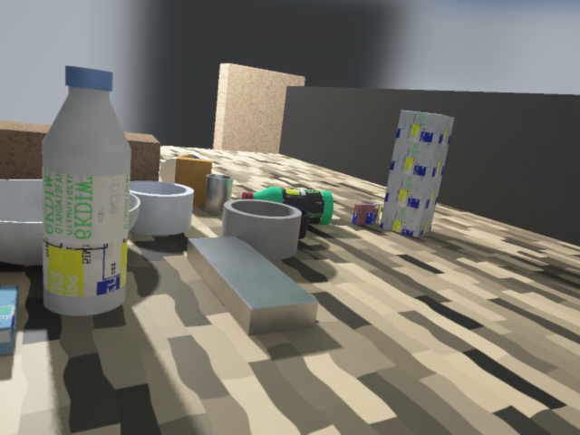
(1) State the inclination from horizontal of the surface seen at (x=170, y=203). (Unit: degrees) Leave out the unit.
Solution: 90
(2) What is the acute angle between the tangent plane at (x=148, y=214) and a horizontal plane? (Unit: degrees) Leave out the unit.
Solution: 90
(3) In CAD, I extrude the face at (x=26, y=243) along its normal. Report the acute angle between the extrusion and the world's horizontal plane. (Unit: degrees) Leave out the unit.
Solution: 22
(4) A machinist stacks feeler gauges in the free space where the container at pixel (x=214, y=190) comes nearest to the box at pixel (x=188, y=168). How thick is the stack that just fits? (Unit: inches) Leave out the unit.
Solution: 0.6
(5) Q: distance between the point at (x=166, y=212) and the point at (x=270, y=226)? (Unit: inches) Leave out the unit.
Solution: 5.3
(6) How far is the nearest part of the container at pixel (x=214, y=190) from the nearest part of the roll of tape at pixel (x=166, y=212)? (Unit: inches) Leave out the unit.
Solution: 2.4
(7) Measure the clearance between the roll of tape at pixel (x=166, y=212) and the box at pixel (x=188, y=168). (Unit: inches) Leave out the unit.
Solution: 3.4
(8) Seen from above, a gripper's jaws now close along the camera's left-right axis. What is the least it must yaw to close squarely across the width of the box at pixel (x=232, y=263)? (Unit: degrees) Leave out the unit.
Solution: 30
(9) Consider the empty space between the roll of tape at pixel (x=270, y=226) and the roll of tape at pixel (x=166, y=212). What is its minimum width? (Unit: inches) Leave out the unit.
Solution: 2.0
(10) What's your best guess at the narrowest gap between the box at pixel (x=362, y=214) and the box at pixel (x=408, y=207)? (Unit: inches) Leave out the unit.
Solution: 0.5
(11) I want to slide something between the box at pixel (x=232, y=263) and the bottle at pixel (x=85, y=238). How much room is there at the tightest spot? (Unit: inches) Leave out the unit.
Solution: 2.8
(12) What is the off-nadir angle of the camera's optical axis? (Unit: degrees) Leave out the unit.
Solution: 76
